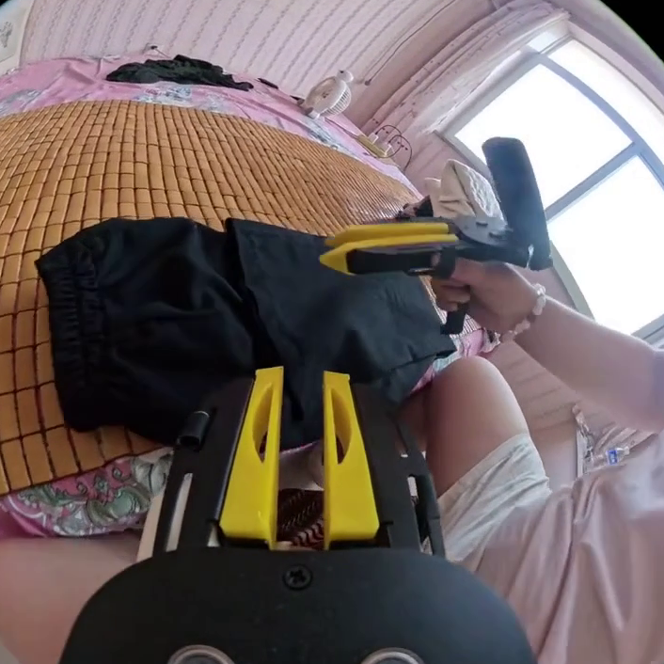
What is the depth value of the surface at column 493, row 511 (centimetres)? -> 29.2 centimetres.
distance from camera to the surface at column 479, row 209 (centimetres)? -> It's 83.9 centimetres away.
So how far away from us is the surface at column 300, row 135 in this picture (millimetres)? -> 1034 millimetres from the camera.
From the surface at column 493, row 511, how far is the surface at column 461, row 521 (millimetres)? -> approx 51 millimetres
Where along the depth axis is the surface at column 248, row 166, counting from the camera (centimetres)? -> The camera is 63.5 centimetres from the surface at column 248, row 166.
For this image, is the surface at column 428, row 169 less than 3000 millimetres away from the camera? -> Yes.
